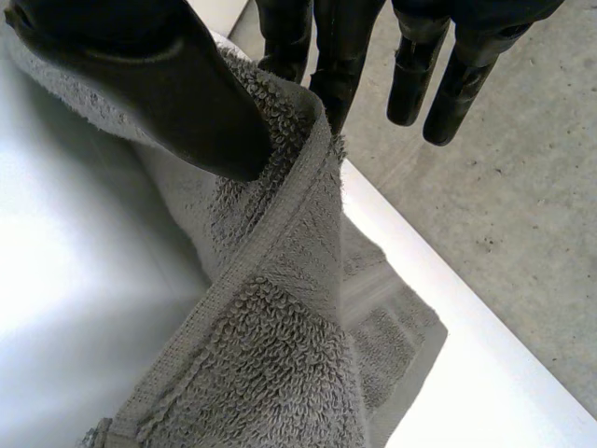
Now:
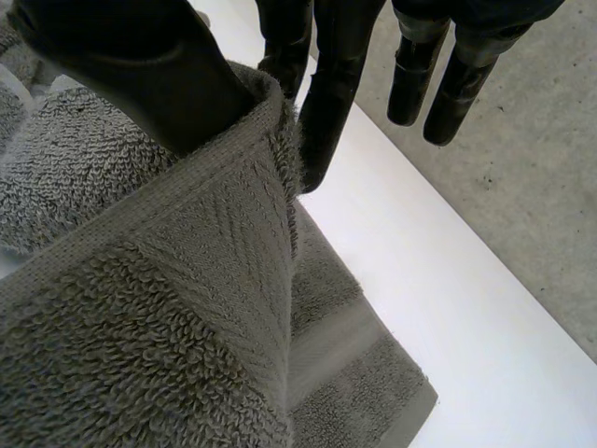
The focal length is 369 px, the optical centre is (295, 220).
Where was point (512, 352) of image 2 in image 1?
[538, 434]
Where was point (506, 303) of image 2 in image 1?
[521, 375]
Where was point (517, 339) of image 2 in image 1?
[539, 418]
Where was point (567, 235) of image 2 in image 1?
[576, 301]
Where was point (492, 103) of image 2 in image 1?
[489, 165]
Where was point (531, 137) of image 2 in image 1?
[531, 200]
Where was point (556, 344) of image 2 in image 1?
[579, 424]
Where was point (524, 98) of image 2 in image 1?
[522, 161]
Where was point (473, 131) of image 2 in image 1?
[471, 192]
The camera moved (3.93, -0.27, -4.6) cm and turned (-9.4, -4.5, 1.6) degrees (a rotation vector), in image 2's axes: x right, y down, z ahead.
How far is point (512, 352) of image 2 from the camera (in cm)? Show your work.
Same point in image 1: (538, 434)
Lens distortion: small
With the camera's turn undone = (538, 434) rotated by (9.4, 4.5, -1.6) degrees = (566, 362)
Parallax in x = 566 - 512 = 54 px
Pixels from centre = 566 - 295 = 271 px
Depth = (focal length × move right - pixels from centre × move ahead) / parallax = (369 × 3.93 - 271 × (-4.6)) / 54 = (1450.17 - (-1246.6)) / 54 = 2696.77 / 54 = 49.9 cm
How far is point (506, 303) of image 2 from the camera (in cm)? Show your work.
Same point in image 1: (521, 375)
Lens distortion: small
With the camera's turn undone = (521, 375) rotated by (9.4, 4.5, -1.6) degrees = (553, 307)
Parallax in x = 553 - 506 = 47 px
Pixels from centre = 553 - 295 = 258 px
Depth = (focal length × move right - pixels from centre × move ahead) / parallax = (369 × 3.93 - 258 × (-4.6)) / 47 = (1450.17 - (-1186.8)) / 47 = 2636.97 / 47 = 56.1 cm
